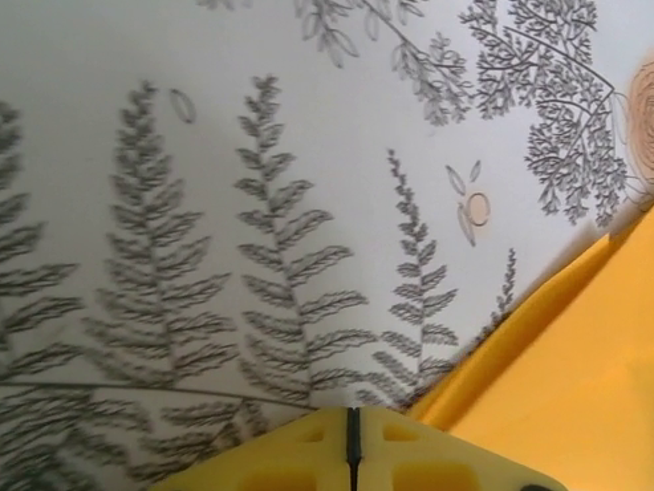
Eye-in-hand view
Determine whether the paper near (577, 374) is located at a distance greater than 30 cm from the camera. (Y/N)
N
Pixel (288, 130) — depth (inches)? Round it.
3 in
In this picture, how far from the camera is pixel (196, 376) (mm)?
81 mm
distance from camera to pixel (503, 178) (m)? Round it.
0.12 m
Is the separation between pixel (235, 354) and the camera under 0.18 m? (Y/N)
Y
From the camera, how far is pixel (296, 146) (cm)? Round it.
9 cm
